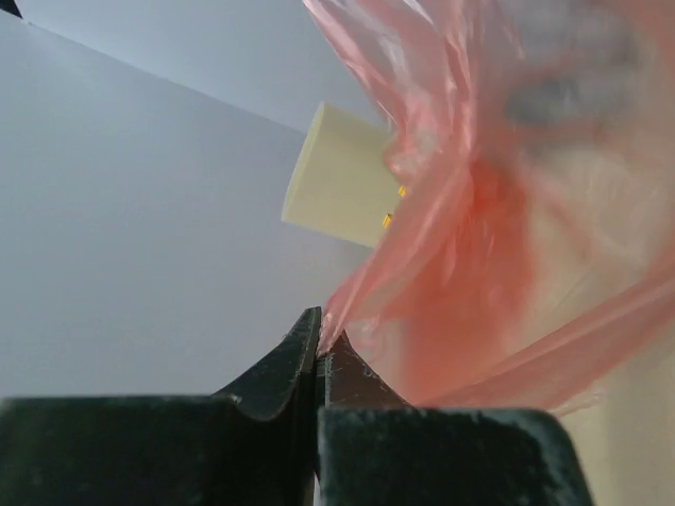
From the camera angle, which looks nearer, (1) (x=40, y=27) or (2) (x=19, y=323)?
(2) (x=19, y=323)

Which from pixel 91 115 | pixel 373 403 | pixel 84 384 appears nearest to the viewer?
pixel 373 403

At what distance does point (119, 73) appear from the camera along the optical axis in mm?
950

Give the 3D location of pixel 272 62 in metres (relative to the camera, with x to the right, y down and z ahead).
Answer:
(-0.138, -0.407, 0.886)

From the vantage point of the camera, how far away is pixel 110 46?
92.7cm

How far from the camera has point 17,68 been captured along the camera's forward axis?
34.40 inches

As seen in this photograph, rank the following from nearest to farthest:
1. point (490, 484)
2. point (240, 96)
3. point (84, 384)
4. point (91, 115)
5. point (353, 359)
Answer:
point (490, 484)
point (353, 359)
point (84, 384)
point (91, 115)
point (240, 96)

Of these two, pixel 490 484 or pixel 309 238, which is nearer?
pixel 490 484

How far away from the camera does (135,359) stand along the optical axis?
71.1cm

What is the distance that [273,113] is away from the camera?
1.006 metres

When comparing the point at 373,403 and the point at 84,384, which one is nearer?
the point at 373,403

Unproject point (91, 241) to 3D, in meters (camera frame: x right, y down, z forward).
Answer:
(-0.455, -0.021, 0.770)

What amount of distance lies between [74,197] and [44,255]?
12.9cm

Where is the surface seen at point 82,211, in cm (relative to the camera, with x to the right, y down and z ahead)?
(-48.4, -8.0, 78.9)

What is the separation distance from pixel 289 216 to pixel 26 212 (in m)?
0.489

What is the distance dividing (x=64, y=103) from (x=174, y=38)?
10.58 inches

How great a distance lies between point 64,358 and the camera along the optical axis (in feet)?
2.224

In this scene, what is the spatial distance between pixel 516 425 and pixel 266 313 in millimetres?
810

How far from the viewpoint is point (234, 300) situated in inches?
31.92

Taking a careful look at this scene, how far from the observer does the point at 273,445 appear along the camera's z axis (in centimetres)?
4.5

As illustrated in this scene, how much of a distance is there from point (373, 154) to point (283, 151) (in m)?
0.396

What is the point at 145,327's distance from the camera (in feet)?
2.420

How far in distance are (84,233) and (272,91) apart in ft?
1.631
